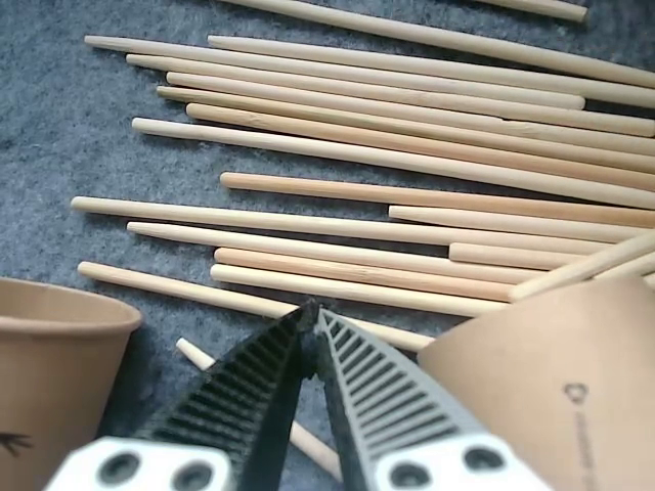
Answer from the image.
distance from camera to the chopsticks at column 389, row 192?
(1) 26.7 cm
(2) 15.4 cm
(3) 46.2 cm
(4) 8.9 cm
(2)
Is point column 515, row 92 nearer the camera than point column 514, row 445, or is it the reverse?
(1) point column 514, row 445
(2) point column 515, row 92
(1)
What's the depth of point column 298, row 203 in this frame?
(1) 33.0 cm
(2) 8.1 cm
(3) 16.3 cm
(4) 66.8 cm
(3)
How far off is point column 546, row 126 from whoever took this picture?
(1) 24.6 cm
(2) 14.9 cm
(2)
